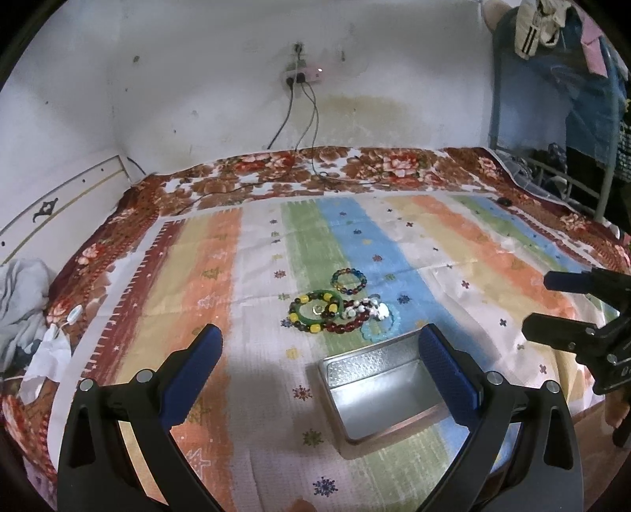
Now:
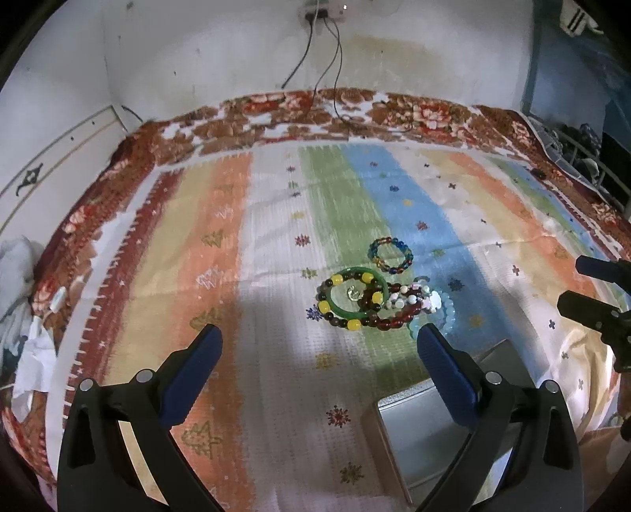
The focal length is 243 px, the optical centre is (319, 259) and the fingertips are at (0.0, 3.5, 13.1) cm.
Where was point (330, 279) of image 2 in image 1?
[298, 298]
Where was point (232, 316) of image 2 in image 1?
[225, 326]
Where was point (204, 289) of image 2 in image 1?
[204, 309]
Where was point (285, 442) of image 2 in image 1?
[259, 411]
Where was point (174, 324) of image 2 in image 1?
[178, 334]
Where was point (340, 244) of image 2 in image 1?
[309, 275]
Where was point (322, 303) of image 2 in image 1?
[292, 314]
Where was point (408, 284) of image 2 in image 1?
[360, 300]
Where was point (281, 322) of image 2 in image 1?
[261, 329]
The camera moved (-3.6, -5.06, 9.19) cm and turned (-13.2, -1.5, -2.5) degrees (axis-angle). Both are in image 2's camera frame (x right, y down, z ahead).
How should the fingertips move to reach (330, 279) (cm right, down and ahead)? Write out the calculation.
Match in image 1: (298, 298)
Lens distortion: small
Without the rotation = (298, 298) rotated by (13.2, 1.5, 2.5) degrees = (304, 241)
Shift in y = 241 - 279 = -38 px
Pixels from centre = 241 - 259 = -18 px
Depth = (focal length · move down - pixels from centre · move ahead) / shift = (243 · (-5.06) - (-18) · 9.19) / (-38) = (-1229.58 - (-165.42)) / (-38) = -1064.16 / (-38) = 28.0 cm
Right of the camera = (x - centre x) · depth / focal length = (330 - 319) · 28.0 / 243 = 1.3 cm
Down from the camera = (y - centre y) · depth / focal length = (279 - 259) · 28.0 / 243 = 2.3 cm
From the fingertips = (right, down, depth) - fingertips = (1.3, 2.3, 28.0) - (0.0, 3.5, 13.1) = (1.3, -1.2, 14.9) cm
Is that point where the fingertips would close? no
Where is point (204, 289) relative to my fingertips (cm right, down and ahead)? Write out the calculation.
Match in image 1: (204, 309)
Lens distortion: too large to triangulate
Estimated depth ≈ 28.4 cm
Right of the camera ≈ -14.7 cm
Down from the camera ≈ 3.8 cm
From the fingertips = (right, down, depth) - fingertips = (-14.7, 3.8, 28.4) - (0.0, 3.5, 13.1) = (-14.7, 0.3, 15.3) cm
Is that point where the fingertips would close? no
